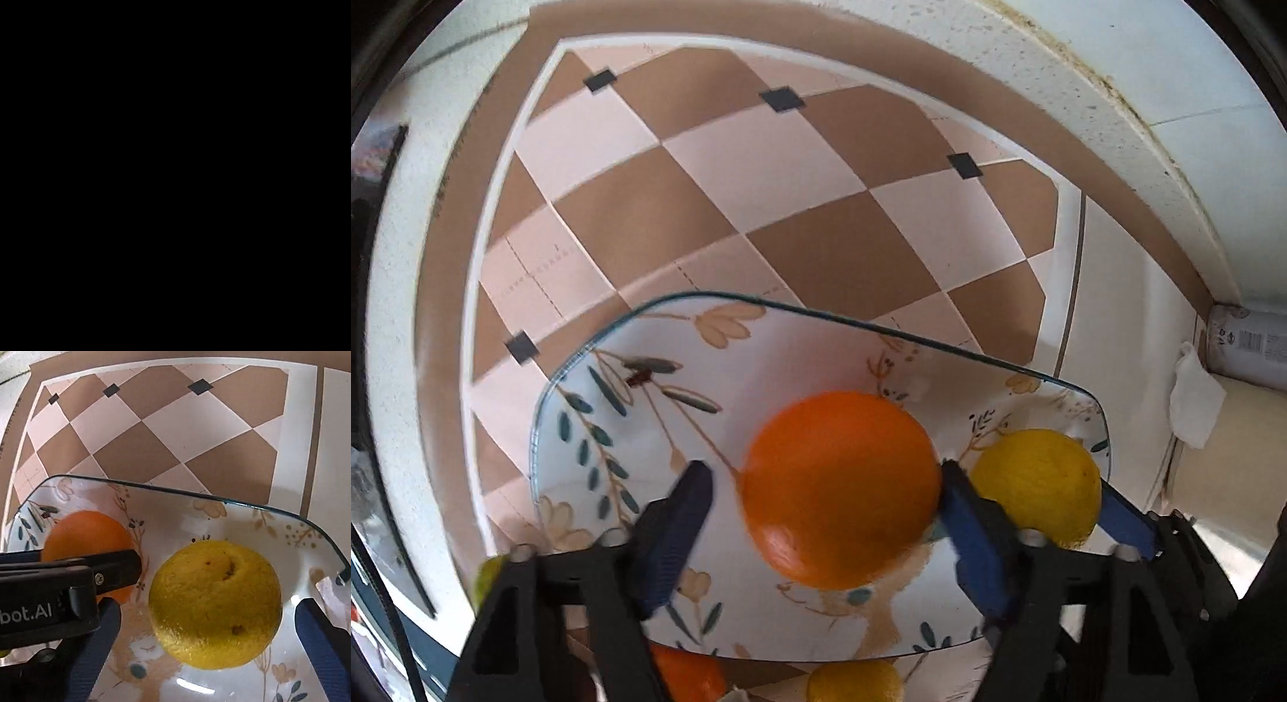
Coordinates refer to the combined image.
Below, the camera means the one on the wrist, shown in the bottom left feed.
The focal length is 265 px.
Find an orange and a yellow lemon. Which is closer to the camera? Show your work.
Orange: pixel (84, 535), depth ≈ 13.0 cm
Yellow lemon: pixel (214, 603), depth ≈ 9.4 cm
Compare the depths: 9.4 < 13.0
Answer: yellow lemon
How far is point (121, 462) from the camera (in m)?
0.185
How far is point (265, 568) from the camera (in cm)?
10.4
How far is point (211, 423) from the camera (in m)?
0.166
